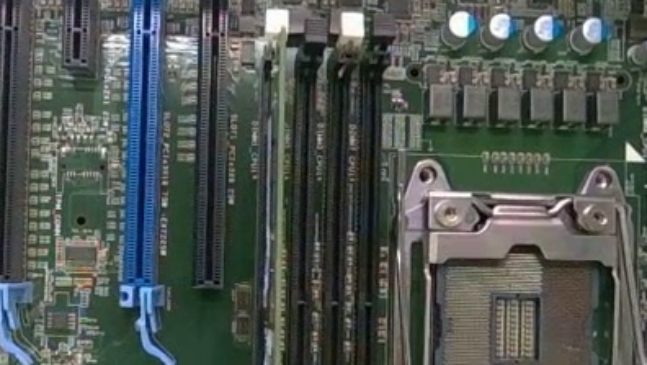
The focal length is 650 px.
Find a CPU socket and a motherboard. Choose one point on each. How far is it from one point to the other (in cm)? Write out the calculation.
CPU socket: pixel (518, 354), depth ≈ 20.1 cm
Motherboard: pixel (348, 189), depth ≈ 20.2 cm
Offset across the image ≈ 7.4 cm
Depth offset = 20.2 - 20.1 = 0.1 cm
Total distance = sqrt(offset across the image^2 + depth offset^2) = sqrt(7.4^2 + 0.1^2) = 7.4 cm
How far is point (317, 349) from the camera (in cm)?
20.1
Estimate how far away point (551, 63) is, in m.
0.206
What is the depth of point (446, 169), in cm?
20.4
